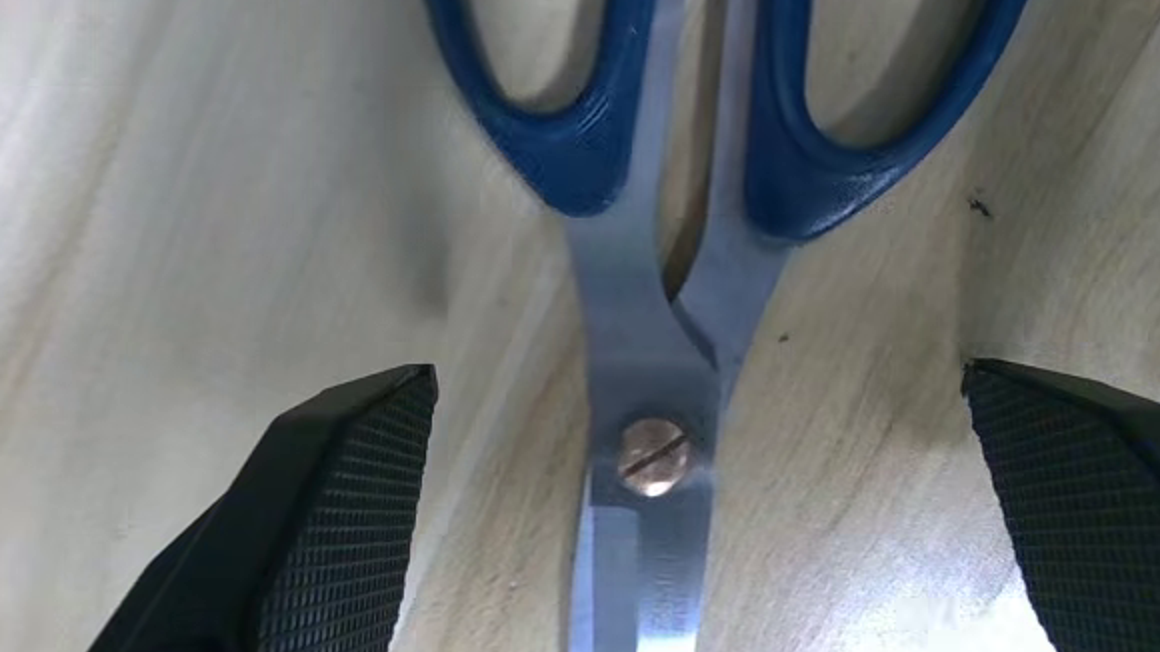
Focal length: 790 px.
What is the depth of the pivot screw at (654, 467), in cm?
11.1
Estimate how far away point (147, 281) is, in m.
0.120
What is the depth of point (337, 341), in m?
0.117
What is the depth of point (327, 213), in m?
0.115
